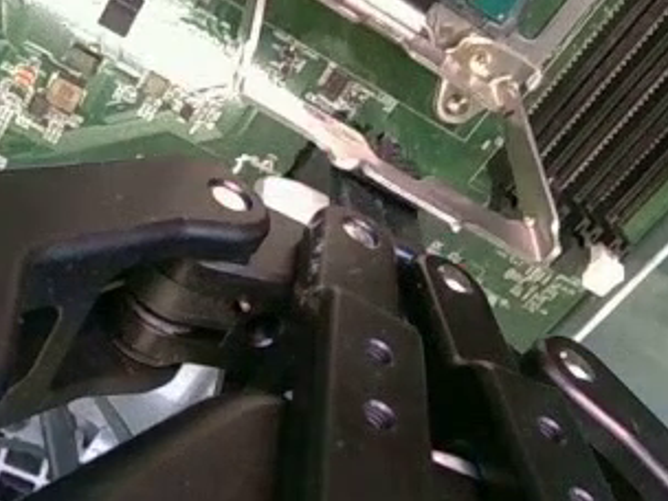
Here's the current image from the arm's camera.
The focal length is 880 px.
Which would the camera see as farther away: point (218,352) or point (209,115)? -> For point (218,352) versus point (209,115), the deeper object is point (209,115).
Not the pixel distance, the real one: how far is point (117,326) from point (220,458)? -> The distance from point (117,326) to point (220,458) is 36 mm.
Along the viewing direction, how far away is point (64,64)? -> The camera sees point (64,64) at a depth of 190 mm.
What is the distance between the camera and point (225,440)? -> Point (225,440) appears at a camera distance of 79 mm.
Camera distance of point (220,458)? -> The z-distance from the camera to point (220,458) is 77 mm.
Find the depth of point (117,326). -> The scene depth at point (117,326) is 108 mm.
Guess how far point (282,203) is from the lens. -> From where the picture was taken, point (282,203) is about 136 mm away.
